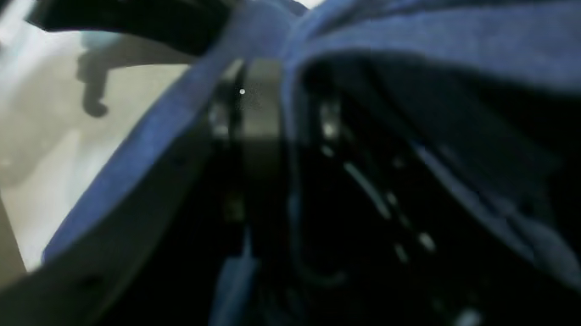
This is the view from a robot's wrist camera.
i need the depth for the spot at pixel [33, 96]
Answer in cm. 24.1 cm
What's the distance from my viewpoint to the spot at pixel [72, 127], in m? 0.234 m
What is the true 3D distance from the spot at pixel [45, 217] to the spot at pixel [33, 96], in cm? 6.1 cm
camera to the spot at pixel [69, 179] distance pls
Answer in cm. 23.3 cm
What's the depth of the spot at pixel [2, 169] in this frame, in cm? 24.5 cm
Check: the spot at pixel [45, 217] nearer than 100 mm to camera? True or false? false
